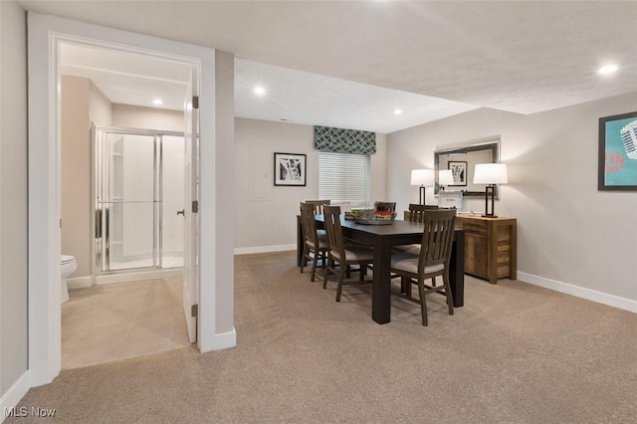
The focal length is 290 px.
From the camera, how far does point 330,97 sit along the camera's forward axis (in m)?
3.79

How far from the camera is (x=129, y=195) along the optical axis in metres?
3.86

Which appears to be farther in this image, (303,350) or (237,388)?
(303,350)

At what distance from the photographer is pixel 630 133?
280cm

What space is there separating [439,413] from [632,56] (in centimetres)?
272

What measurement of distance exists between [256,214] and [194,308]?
10.5 ft

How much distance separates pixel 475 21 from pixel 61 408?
3021 mm

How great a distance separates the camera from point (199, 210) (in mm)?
1973

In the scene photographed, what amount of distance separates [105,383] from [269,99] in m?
3.39

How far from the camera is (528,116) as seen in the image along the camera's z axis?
3.62 meters

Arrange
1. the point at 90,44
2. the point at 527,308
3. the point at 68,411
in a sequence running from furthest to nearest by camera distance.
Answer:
the point at 527,308 → the point at 90,44 → the point at 68,411

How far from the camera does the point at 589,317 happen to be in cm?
265

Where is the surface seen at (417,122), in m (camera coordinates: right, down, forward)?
(1.75, -1.57, 5.14)

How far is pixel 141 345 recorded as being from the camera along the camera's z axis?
82.2 inches

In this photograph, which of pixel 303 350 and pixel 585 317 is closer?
pixel 303 350

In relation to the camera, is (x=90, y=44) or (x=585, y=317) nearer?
(x=90, y=44)

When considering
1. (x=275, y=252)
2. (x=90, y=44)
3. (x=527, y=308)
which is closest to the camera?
(x=90, y=44)

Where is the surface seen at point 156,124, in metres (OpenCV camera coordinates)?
(-2.30, -1.24, 4.14)

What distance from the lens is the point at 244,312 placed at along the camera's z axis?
2.67 m

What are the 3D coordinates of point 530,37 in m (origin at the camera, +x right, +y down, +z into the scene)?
(1.33, -1.09, 1.82)

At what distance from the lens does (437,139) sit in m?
4.89

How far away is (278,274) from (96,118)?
9.40 feet

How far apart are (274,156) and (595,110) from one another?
433 centimetres
